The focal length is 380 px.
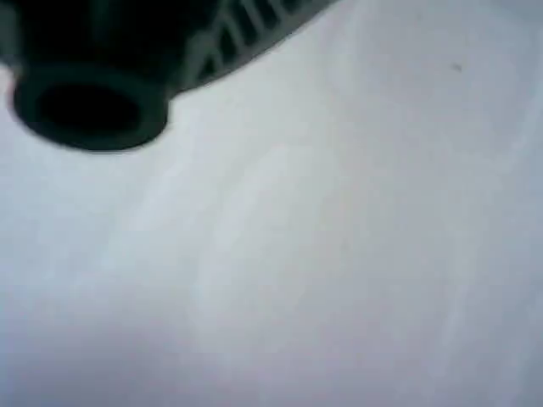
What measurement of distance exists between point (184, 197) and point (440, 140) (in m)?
0.127

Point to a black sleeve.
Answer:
[85, 97]

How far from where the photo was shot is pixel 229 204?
7.61 inches

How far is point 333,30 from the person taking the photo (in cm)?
16.2

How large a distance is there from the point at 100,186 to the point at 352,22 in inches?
5.52

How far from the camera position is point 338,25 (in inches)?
6.34

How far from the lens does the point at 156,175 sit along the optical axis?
0.617ft

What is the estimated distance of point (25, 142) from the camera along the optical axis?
0.183m

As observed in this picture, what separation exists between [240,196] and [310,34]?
0.266 feet

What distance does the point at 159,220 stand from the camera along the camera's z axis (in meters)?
0.197

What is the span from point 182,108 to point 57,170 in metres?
0.071

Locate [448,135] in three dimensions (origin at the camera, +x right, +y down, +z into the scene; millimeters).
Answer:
(78, -32, 179)

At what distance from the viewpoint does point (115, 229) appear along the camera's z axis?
199 mm

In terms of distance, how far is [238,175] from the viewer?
0.615 feet

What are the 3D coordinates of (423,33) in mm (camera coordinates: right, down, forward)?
(60, -72, 162)
